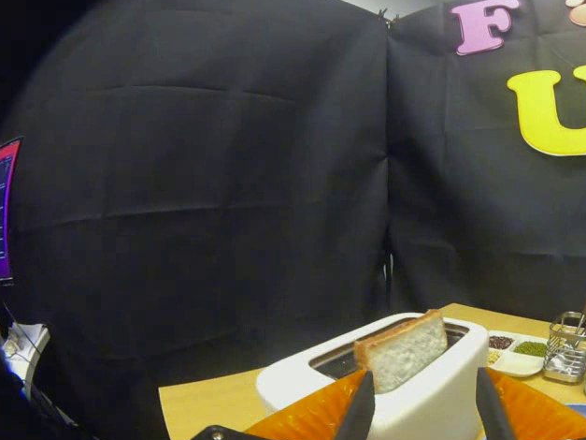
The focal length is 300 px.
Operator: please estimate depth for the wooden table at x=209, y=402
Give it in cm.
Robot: 39.6
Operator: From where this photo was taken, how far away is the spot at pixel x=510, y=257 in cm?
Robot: 59.0
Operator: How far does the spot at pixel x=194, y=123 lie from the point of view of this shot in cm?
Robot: 73.7
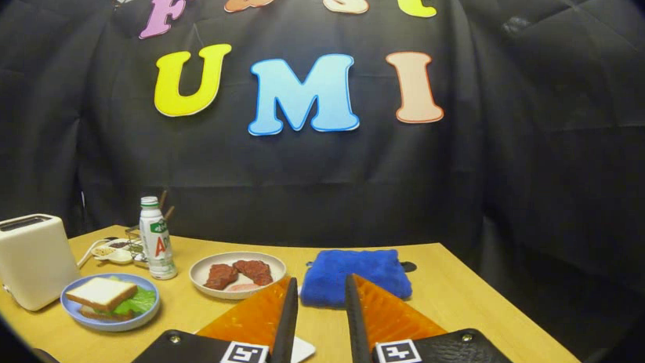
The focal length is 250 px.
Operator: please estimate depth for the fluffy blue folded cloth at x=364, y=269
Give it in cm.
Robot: 42.1
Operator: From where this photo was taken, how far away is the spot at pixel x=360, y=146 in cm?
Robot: 75.0
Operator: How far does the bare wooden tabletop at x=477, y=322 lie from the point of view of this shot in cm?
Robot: 27.9
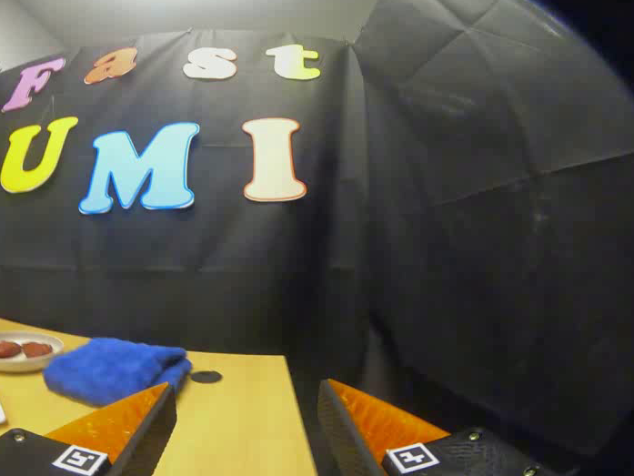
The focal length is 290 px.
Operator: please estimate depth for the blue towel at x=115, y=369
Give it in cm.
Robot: 26.5
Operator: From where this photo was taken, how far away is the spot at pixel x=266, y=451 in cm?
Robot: 22.0
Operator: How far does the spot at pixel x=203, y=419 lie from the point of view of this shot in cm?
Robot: 27.2
